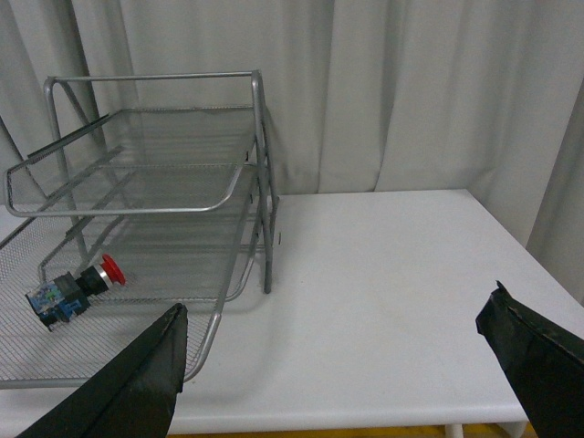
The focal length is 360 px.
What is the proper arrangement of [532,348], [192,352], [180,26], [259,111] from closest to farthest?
[532,348] → [192,352] → [259,111] → [180,26]

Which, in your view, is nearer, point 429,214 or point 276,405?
point 276,405

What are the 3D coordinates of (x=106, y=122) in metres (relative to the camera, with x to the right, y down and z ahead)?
(-0.309, -0.167, 0.599)

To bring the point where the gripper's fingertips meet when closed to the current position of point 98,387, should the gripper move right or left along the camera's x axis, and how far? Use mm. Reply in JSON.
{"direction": "left", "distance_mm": 45}

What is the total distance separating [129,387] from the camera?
0.230ft

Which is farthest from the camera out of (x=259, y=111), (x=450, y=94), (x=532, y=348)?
(x=450, y=94)

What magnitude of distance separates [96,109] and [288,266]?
446 millimetres

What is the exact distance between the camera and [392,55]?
60.6 centimetres

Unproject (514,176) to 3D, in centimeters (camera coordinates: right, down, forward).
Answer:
(41.4, -8.7, 67.2)

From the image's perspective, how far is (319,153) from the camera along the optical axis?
69.7cm

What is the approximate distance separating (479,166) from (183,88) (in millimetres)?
583

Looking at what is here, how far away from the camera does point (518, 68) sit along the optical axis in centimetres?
61.8

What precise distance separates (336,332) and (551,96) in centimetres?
52.3

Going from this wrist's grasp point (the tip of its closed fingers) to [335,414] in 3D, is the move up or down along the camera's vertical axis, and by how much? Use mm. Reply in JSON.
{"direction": "down", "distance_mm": 163}

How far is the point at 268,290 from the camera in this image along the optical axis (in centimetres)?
49.7

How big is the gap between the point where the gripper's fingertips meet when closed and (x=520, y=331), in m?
0.048

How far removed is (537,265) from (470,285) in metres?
0.125

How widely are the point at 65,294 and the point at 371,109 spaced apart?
1.782 ft

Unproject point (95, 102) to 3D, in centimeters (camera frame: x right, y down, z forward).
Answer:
(-34.8, -21.3, 63.6)

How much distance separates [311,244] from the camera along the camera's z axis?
59.7 cm

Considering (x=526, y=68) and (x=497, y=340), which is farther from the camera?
(x=526, y=68)

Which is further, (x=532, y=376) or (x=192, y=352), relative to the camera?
(x=192, y=352)

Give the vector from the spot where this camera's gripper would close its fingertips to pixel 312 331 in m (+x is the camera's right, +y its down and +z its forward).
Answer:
(0.017, 0.109, 0.341)

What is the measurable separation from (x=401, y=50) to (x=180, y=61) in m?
0.365

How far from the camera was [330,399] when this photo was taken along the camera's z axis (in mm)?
363

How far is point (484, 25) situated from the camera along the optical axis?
57.7 centimetres

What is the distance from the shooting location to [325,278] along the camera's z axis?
1.717ft
